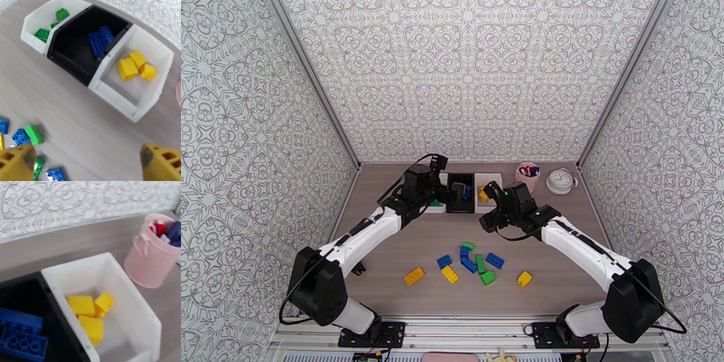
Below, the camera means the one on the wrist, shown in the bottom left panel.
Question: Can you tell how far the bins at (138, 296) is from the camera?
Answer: 13.7 in

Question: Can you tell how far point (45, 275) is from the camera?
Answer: 12.8 in

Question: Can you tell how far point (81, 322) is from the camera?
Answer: 13.5 in

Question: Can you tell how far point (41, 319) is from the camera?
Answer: 12.9 in

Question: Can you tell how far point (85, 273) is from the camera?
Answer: 15.0 in

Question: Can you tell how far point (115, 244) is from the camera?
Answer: 21.0 in

